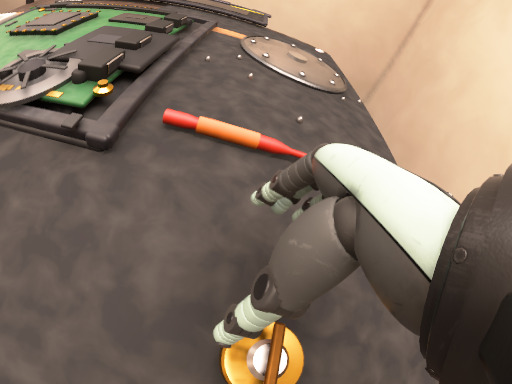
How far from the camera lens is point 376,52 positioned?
1.561m

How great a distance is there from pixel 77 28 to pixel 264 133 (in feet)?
1.942

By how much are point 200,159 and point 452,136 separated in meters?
1.379

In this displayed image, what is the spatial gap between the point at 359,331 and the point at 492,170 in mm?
1134

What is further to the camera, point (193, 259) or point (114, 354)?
point (193, 259)

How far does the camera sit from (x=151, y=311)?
0.173 m

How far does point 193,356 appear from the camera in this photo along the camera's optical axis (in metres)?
0.162

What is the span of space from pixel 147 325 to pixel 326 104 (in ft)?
1.933

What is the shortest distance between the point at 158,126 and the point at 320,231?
305mm

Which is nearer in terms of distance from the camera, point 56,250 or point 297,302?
point 297,302

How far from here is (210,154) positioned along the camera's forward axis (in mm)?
312

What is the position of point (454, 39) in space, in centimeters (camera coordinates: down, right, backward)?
(-98.7, 128.5, -93.3)

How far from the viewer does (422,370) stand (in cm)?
20.2

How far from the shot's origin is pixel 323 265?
7.5cm

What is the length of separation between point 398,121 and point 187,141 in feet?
5.487

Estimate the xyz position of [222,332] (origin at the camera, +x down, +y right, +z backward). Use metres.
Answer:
(0.079, -0.019, -0.118)

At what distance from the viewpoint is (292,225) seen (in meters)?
0.087

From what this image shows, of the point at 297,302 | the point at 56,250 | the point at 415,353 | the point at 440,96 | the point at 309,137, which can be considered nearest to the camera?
the point at 297,302

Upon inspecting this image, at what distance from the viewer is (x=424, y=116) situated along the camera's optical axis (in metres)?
1.219

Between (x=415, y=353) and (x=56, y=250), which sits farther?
(x=415, y=353)

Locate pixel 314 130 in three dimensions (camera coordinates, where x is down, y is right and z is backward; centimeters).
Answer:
(-12.1, 11.5, -45.1)

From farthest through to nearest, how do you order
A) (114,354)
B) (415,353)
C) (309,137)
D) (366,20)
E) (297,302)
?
(366,20) > (309,137) > (415,353) > (114,354) > (297,302)

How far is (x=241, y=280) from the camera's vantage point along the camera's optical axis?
22.1cm
